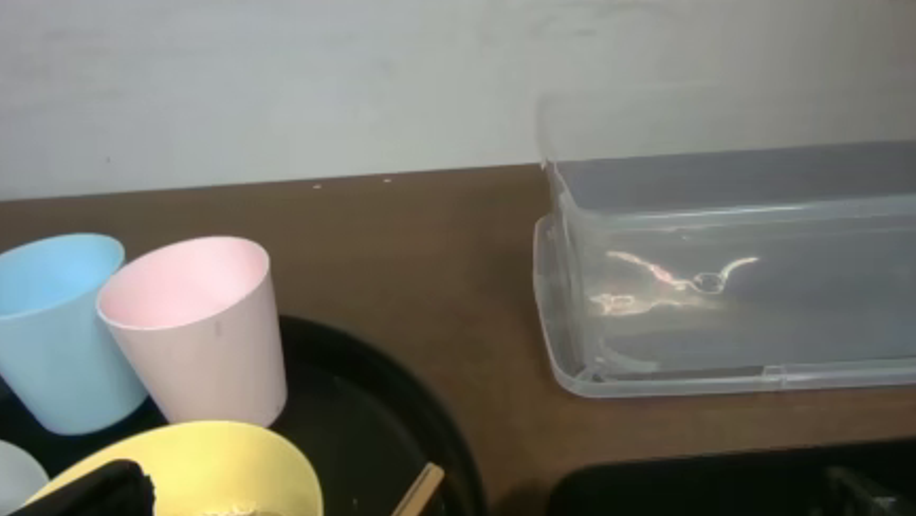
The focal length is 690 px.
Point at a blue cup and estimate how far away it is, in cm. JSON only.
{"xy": [39, 278], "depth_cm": 35.9}
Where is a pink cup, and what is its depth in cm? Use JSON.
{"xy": [174, 341], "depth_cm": 28.8}
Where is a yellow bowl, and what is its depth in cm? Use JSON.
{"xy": [221, 468], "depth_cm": 28.4}
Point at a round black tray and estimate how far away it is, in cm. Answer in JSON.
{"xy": [362, 419], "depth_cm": 33.8}
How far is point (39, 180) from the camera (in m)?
0.643
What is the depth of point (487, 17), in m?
0.574
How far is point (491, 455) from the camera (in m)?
0.320
